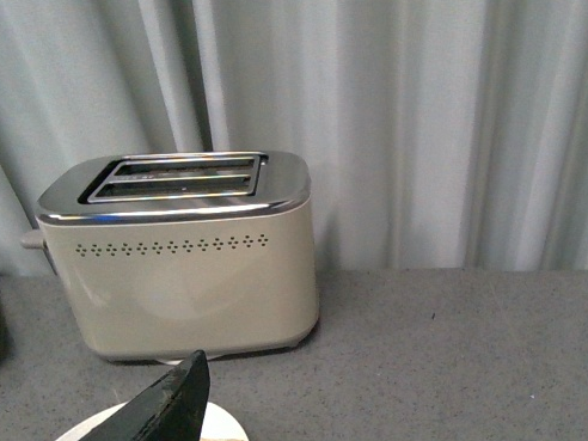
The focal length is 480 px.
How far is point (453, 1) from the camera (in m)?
0.507
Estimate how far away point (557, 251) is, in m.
0.700
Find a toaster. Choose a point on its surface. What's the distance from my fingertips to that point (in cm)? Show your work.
Where the fingertips would meet: pixel (392, 363), depth ~ 10.0 cm
Toaster: pixel (181, 253), depth ~ 43.2 cm
Forward = object depth - fingertip depth = 43.2 - 10.0 = 33.2 cm
Right of the fingertips ~ -16.6 cm
Down from the fingertips ~ -2.5 cm
Total distance = sqrt(forward**2 + right**2 + down**2) = sqrt(33.2**2 + (-16.6)**2 + (-2.5)**2) = 37.2 cm
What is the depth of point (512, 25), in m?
0.550
